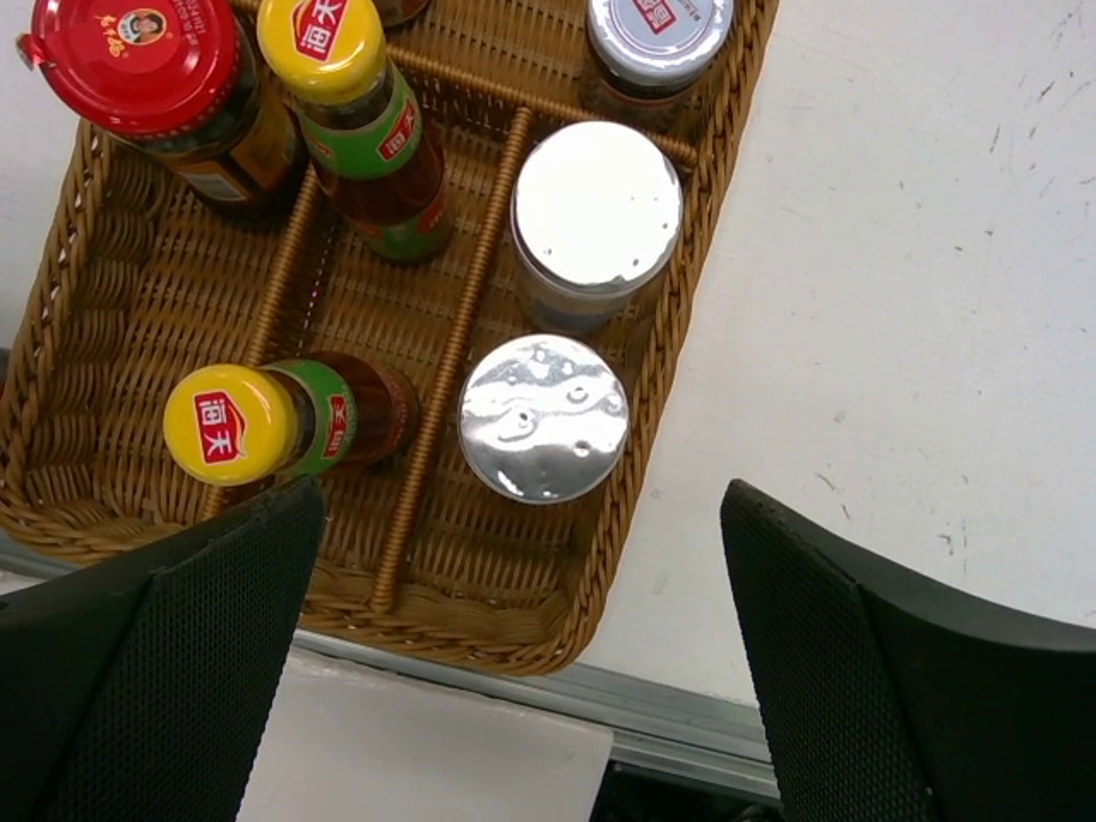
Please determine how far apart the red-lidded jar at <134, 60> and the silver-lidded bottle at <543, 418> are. around 18.4 centimeters
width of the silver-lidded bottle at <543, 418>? around 5.7 centimeters
